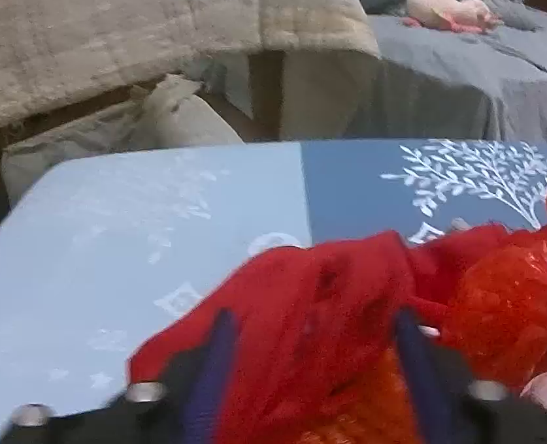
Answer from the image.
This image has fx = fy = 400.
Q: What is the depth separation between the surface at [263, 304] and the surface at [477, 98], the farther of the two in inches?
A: 22.4 in more distance.
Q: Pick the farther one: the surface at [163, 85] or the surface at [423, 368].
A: The surface at [163, 85], by depth.
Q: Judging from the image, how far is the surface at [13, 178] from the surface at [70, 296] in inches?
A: Close to 61.8 in.
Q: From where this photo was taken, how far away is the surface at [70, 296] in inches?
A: It's 9.2 in away.
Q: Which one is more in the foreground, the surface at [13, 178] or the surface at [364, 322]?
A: The surface at [364, 322], it seems.
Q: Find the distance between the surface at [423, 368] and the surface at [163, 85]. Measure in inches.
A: Somewhere around 85.2 in.
